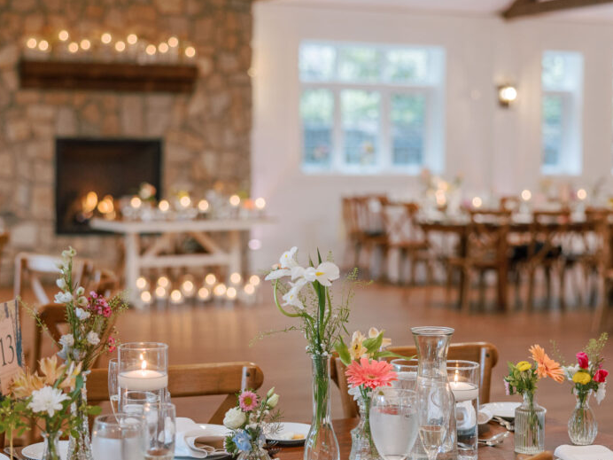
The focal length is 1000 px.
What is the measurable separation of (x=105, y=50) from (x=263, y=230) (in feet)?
8.80

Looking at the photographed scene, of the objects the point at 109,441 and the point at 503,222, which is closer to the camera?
the point at 109,441

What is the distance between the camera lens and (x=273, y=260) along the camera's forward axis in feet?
37.5

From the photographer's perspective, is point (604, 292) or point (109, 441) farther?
point (604, 292)

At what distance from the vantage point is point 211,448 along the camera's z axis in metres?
2.04

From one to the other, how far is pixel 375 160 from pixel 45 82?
416 cm

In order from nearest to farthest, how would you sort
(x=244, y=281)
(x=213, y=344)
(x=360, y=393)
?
(x=360, y=393), (x=213, y=344), (x=244, y=281)

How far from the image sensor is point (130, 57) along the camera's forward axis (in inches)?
410

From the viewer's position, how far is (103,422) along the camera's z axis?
1599mm

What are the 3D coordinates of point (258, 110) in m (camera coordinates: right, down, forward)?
(-0.55, -1.37, 11.42)

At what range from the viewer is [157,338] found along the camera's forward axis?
711cm

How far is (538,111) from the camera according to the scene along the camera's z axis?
42.3ft

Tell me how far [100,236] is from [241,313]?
255 centimetres

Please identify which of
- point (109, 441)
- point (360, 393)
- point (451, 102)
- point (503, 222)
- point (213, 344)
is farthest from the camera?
point (451, 102)

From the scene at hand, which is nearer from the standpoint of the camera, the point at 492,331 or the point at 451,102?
the point at 492,331

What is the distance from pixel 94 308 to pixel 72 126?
29.0ft

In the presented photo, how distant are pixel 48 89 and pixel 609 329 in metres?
5.97

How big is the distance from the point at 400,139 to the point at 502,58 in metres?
1.67

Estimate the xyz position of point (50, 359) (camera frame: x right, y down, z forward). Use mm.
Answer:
(-434, 220, 1680)

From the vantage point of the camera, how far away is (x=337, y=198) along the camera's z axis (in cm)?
1182

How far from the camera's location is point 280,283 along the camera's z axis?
2.03 metres

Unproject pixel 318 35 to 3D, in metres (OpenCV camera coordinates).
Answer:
(0.14, -2.26, 11.68)

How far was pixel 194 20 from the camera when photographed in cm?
1073
